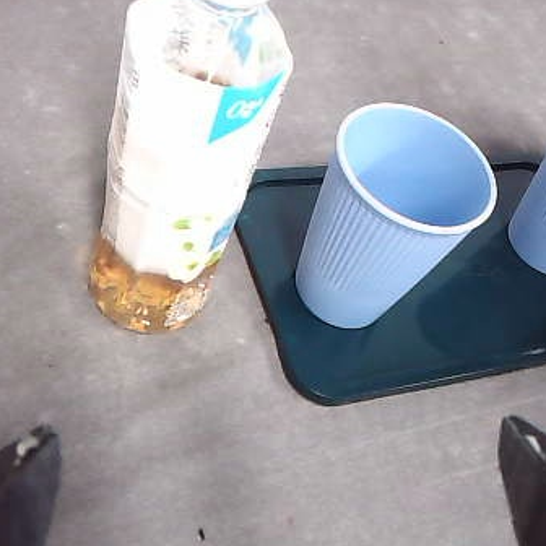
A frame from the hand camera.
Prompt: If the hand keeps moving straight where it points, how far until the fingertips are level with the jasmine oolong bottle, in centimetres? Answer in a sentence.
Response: The gripper's remaining advance to be level with the jasmine oolong bottle is 16 centimetres.

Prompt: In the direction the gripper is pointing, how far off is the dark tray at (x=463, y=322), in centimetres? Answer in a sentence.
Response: The fingertips would draw level with the dark tray after a forward move of 30 centimetres.

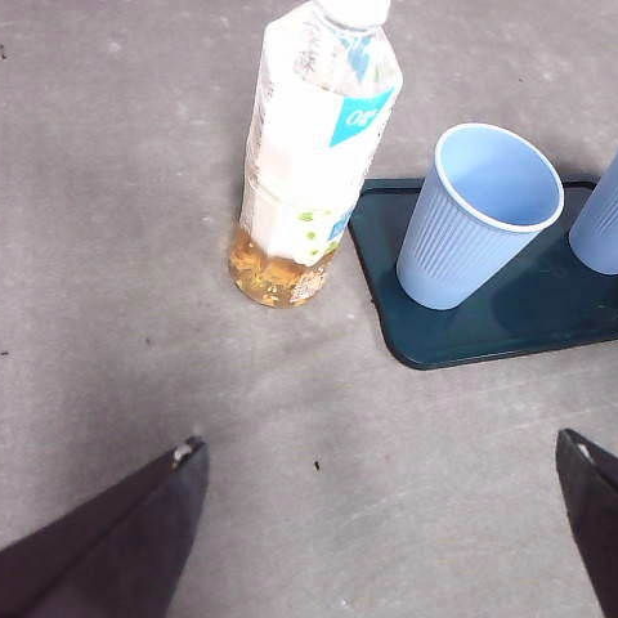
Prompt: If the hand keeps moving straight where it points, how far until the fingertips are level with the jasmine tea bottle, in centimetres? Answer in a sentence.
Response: The gripper's remaining advance to be level with the jasmine tea bottle is 16 centimetres.

